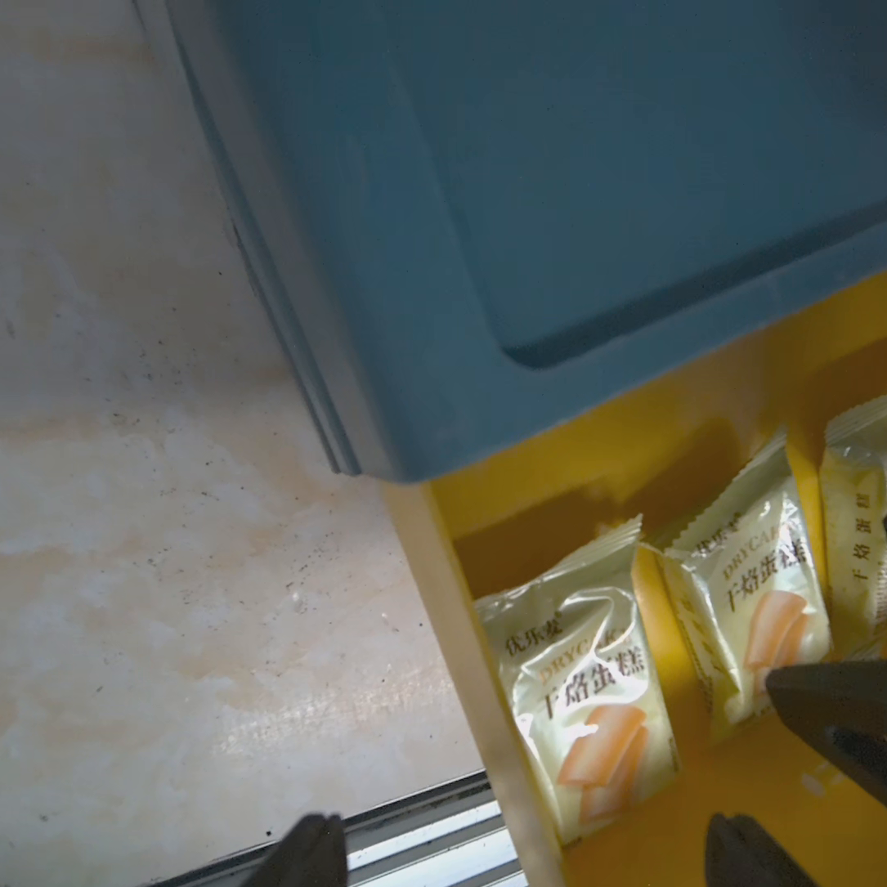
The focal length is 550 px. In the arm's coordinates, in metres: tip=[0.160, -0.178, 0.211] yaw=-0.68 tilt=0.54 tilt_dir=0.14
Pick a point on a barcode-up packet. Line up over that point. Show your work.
Barcode-up packet: pixel (886, 441)
Where the gripper would land: (358, 591)
Error right in the image ~ 0.136 m
Error up in the image ~ 0.067 m
Image right, in the arm's axes = (cos(yaw), sin(yaw)) = (cos(-0.68), sin(-0.68)) = (0.778, -0.629)
Image up, in the arm's axes = (-sin(yaw), cos(yaw)) = (0.629, 0.778)
Move = error right * image right + error up * image up = 0.136 * (0.778, -0.629) + 0.067 * (0.629, 0.778) = (0.148, -0.033) m
Target = tip + move = (0.160, -0.178) + (0.148, -0.033) = (0.308, -0.211) m
Distance to move = sqrt(0.148**2 + (-0.033)**2) = 0.152 m
Lined up before moving (within 0.02 m)? 0.152 >= 0.02, so no
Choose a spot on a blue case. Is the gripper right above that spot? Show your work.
Blue case: pixel (537, 195)
Where the gripper would land: (358, 591)
Error right in the image ~ -0.005 m (measured in the arm's xy plane; from this camera angle, the point appears right of the landing spot)
Error up in the image ~ 0.089 m
Image right, in the arm's axes = (cos(yaw), sin(yaw)) = (cos(-0.68), sin(-0.68)) = (0.778, -0.629)
Image up, in the arm's axes = (-sin(yaw), cos(yaw)) = (0.629, 0.778)
Move = error right * image right + error up * image up = -0.005 * (0.778, -0.629) + 0.089 * (0.629, 0.778) = (0.052, 0.072) m
Target = tip + move = (0.160, -0.178) + (0.052, 0.072) = (0.212, -0.106) m
Distance to move = sqrt(0.052**2 + 0.072**2) = 0.089 m
Lined up (within 0.02 m)? 0.089 >= 0.02, so no
